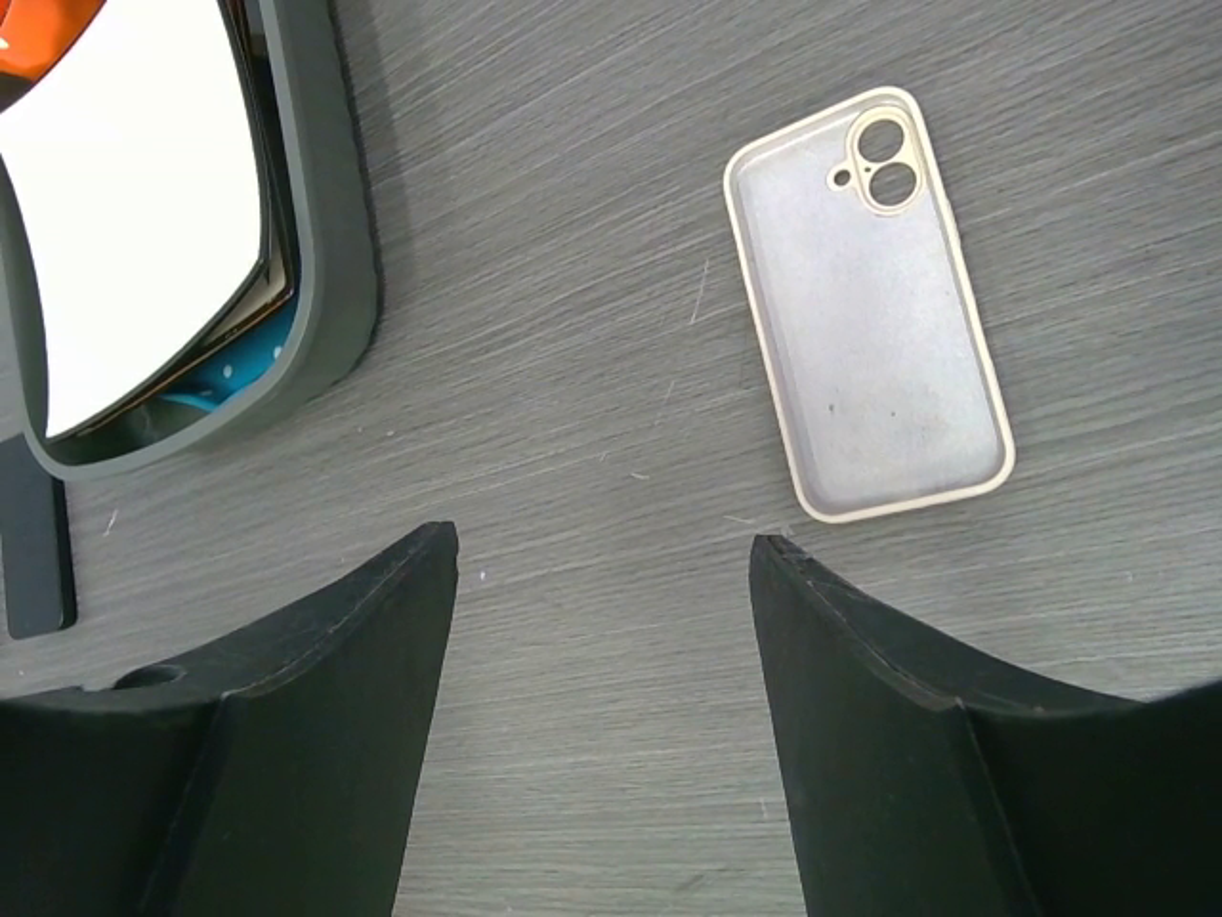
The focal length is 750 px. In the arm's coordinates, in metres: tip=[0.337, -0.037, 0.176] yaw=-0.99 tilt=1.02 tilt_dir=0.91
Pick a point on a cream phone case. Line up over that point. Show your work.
Cream phone case: pixel (867, 323)
Spot straight below the gripper: (796, 528)
Offset right in the image ≈ 0.029 m
Offset up in the image ≈ 0.077 m
Image right, in the arm's axes = (cos(yaw), sin(yaw)) = (cos(-0.99), sin(-0.99)) = (0.549, -0.836)
Image up, in the arm's axes = (-sin(yaw), cos(yaw)) = (0.836, 0.549)
Move = offset right · image right + offset up · image up = 0.029 · (0.549, -0.836) + 0.077 · (0.836, 0.549) = (0.080, 0.018) m
New position = tip + move = (0.337, -0.037) + (0.080, 0.018) = (0.417, -0.019) m
Length of the move = √(0.080² + 0.018²) = 0.082 m
Lined up to begin with (within 0.02 m)? 0.082 ≥ 0.02, so no
